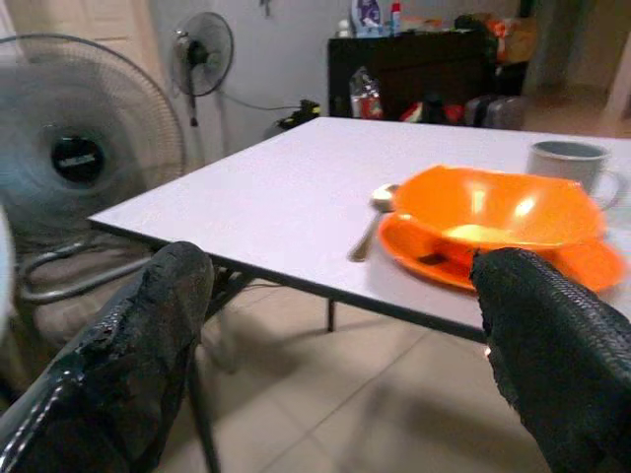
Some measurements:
How far is the orange bowl at [498, 211] from where the picture was taken in inches? Answer in JSON.
Answer:
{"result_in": 16.8}
How far off is the orange plate at [582, 264] from whoever took this picture in inches? Answer in JSON.
Answer:
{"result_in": 14.7}
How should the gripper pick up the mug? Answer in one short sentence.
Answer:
Grip it gently by the handle or the rim and keep it upright.
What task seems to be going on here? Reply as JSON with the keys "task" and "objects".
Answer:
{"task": "arranging or clearing tableware on a table", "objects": ["bowl", "plate", "spoon", "mug"]}
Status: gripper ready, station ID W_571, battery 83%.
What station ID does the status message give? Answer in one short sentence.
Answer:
The station ID is W_571.
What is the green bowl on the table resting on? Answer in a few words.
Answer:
The bowl is orange, resting on an orange plate.
